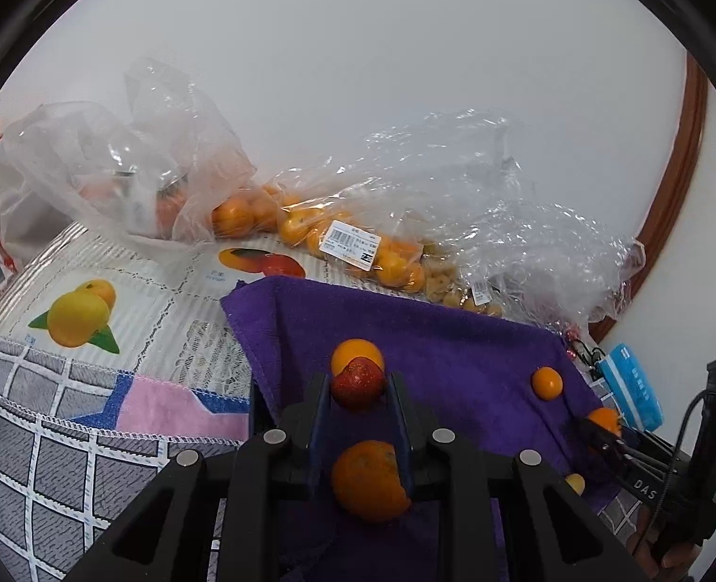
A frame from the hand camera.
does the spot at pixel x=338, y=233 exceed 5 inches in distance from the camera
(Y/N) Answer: Y
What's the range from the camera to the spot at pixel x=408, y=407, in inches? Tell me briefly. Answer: The camera is separated from the spot at pixel x=408, y=407 by 3.6 inches.
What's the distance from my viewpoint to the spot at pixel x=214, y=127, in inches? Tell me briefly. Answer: Measured from the camera, the spot at pixel x=214, y=127 is 6.9 inches away.
